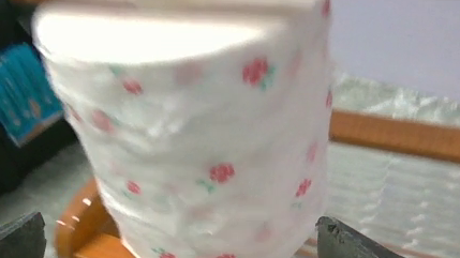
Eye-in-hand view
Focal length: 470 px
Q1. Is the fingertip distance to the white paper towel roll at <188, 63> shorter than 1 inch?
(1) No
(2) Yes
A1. 1

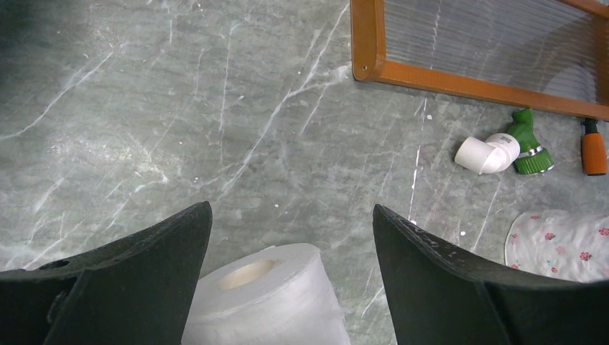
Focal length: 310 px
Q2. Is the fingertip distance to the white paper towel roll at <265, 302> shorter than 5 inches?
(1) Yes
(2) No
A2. 1

